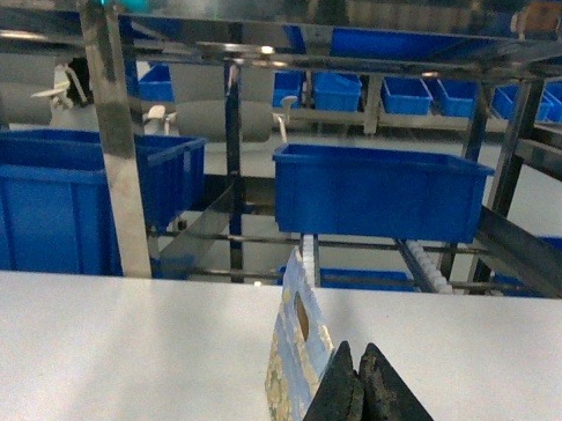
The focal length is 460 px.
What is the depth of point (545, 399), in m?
0.463
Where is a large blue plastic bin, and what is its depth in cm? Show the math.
Location: (333, 190)
Opposite edges: (277, 187), (481, 199)
Apparent span = sqrt((481 - 277)**2 + (199 - 187)**2) = 204 px
Real span ~ 44.0 cm
Distance = focal length * real span / apparent span = 460 * 44.0 / 204 = 99.2 cm
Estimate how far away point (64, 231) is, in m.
0.651
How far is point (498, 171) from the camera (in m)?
1.231
